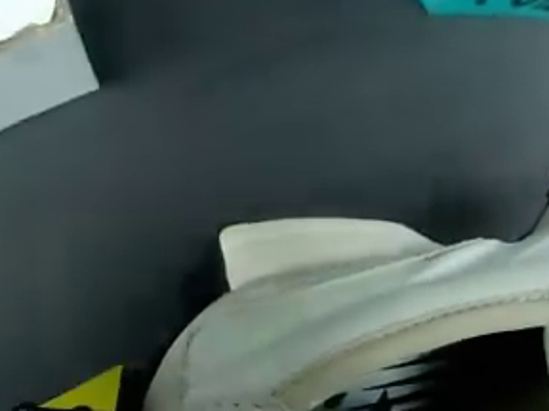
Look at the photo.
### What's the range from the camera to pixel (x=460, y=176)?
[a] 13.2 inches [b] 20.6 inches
a

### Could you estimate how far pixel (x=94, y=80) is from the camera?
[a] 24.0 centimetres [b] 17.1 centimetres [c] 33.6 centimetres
a

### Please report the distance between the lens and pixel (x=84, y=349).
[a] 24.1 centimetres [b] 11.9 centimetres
a

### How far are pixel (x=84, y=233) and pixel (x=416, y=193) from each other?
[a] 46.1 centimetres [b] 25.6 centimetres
b

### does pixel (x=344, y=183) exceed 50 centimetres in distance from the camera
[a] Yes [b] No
b

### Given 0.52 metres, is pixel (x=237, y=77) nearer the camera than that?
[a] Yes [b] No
a

